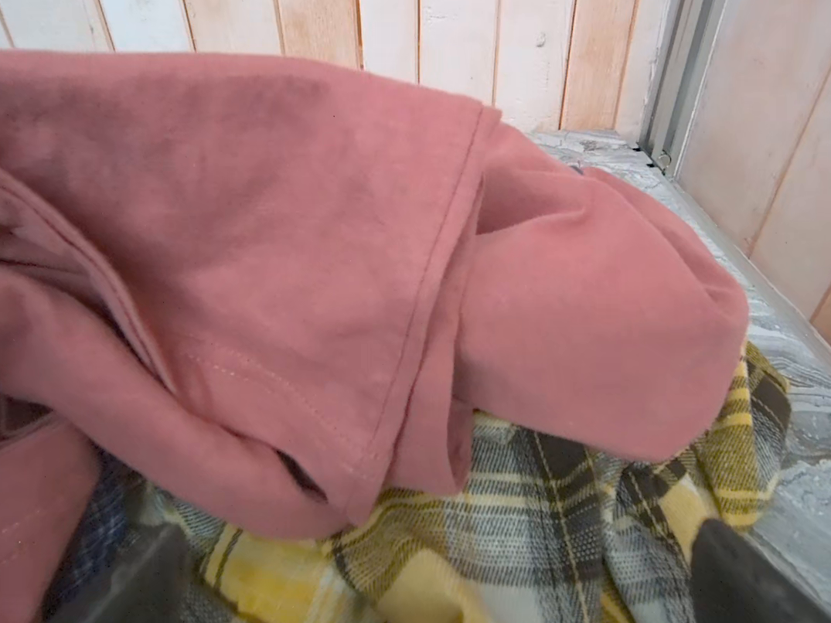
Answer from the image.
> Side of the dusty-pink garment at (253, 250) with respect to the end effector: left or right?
left
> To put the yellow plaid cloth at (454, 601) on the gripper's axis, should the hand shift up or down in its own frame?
down
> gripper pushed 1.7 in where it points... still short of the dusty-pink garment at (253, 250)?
Yes.
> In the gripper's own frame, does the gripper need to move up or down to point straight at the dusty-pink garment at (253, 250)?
up
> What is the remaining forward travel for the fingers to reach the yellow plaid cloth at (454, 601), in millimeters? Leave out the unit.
16
